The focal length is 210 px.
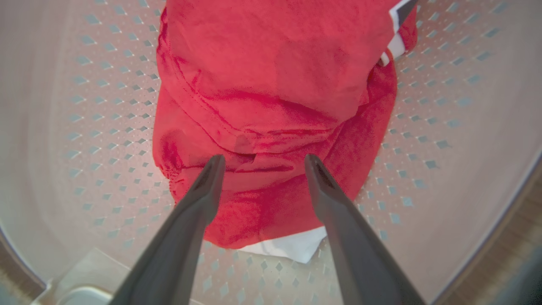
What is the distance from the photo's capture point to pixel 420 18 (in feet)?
0.463

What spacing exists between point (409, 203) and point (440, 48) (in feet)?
0.323

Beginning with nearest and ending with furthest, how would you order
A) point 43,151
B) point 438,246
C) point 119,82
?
point 438,246 → point 43,151 → point 119,82

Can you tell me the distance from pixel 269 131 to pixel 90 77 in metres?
0.130

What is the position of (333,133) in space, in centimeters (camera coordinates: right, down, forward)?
(4.6, -0.9, 15.3)

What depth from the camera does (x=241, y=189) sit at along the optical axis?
159mm

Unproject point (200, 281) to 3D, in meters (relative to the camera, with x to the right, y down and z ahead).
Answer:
(-0.048, 0.095, 0.140)

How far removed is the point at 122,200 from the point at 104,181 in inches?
0.78

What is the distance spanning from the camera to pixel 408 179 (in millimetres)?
119

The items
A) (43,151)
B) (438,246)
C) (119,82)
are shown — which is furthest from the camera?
(119,82)

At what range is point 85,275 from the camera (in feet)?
0.370

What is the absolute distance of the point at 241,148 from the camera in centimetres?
15.0

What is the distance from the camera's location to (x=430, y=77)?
0.422 feet

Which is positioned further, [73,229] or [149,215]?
[149,215]

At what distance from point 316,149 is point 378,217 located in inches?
2.33

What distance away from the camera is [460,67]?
11.0cm

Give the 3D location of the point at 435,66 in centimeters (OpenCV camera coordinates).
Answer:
(10.3, -4.9, 12.7)

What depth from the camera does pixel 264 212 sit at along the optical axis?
156mm

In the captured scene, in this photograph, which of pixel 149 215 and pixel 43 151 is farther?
pixel 149 215

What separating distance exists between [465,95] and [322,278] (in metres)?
0.139

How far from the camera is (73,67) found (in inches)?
5.00

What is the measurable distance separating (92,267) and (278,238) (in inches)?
4.64

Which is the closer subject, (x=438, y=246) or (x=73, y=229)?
(x=438, y=246)
